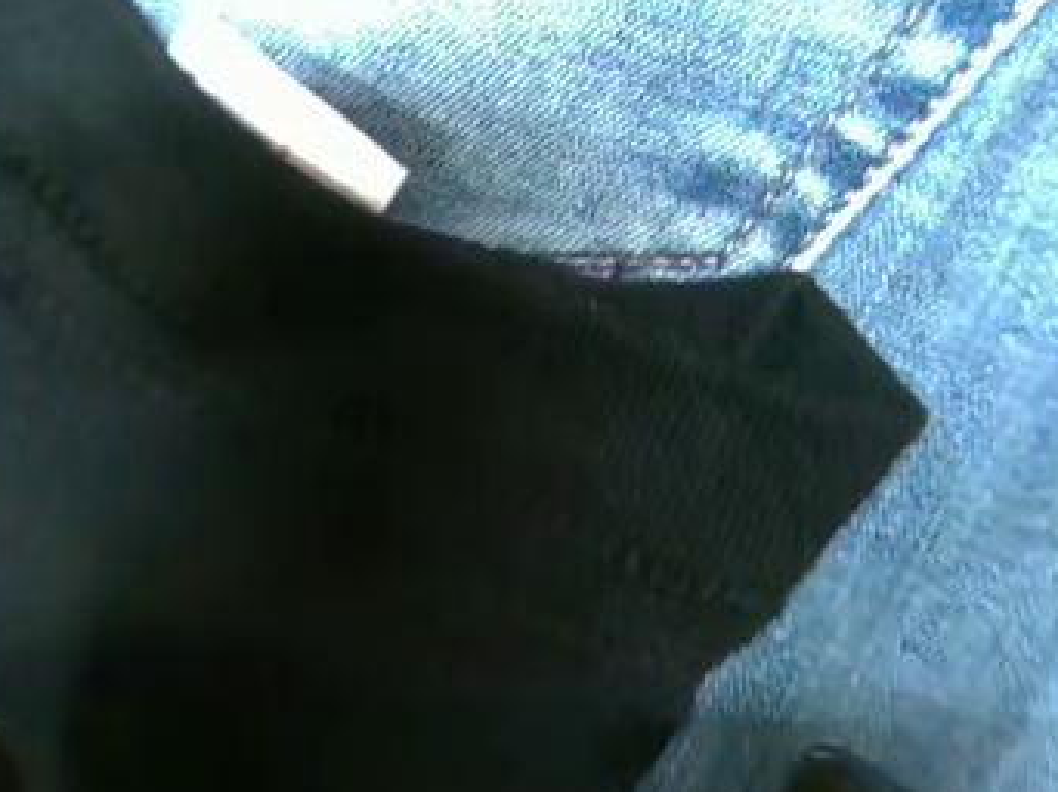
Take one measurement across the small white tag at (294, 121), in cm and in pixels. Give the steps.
Real size ≈ 2.7 cm
Endpoints: (179, 29), (392, 199)
Apparent size = √((392 − 179)² + (199 − 29)²) = 273 px
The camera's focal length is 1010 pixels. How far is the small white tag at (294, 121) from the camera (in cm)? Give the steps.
Depth = focal length × real size / apparent size = 1010 × 2.7 / 273 = 10.0 cm
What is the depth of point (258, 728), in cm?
10.2
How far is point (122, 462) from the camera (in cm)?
10.1
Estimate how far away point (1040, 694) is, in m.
0.096
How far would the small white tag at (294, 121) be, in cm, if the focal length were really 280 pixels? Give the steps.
Depth = focal length × real size / apparent size = 280 × 2.7 / 273 = 2.8 cm
